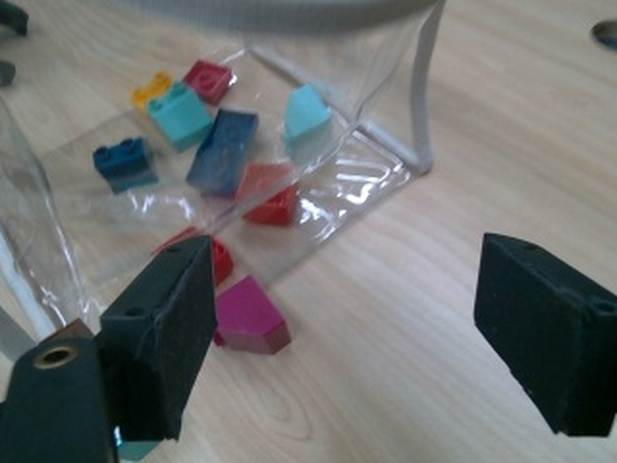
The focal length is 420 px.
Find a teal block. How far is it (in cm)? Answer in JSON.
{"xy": [178, 112], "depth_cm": 29.2}
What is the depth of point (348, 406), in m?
0.206
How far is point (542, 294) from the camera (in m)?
0.076
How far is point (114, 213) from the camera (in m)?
0.278
